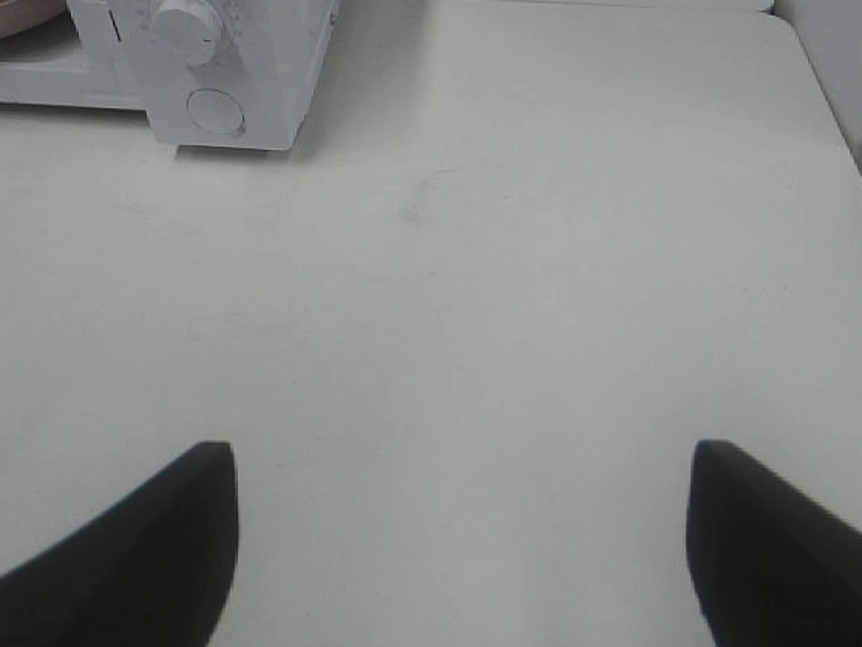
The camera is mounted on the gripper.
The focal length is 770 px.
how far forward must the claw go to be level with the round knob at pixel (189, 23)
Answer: Around 364 mm to go.
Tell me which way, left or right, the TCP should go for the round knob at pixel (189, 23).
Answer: Hmm, left.
